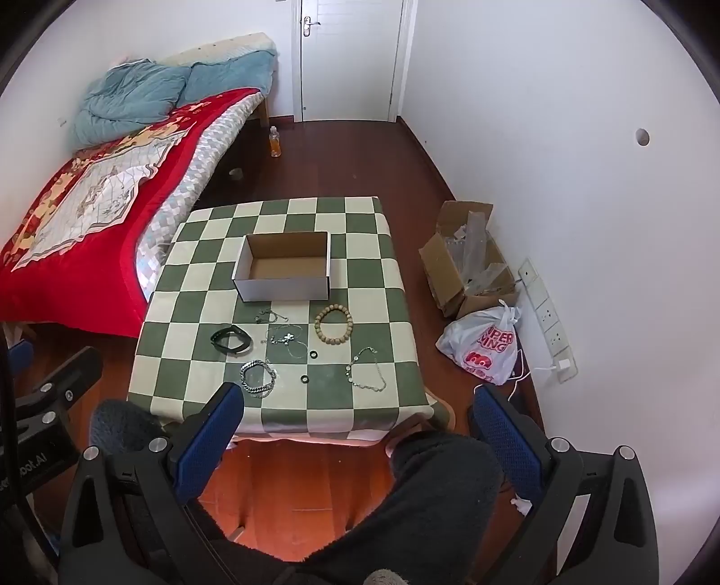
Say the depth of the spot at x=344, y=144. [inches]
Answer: 72.7 inches.
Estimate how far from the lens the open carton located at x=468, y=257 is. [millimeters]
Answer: 1064 millimeters.
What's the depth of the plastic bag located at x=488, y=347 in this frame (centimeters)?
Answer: 81.5 centimeters.
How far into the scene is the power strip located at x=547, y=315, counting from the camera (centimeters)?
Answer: 77.1 centimeters.
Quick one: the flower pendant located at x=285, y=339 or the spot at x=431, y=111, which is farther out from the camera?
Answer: The spot at x=431, y=111.
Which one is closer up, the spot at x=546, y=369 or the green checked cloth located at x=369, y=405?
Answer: The green checked cloth located at x=369, y=405.
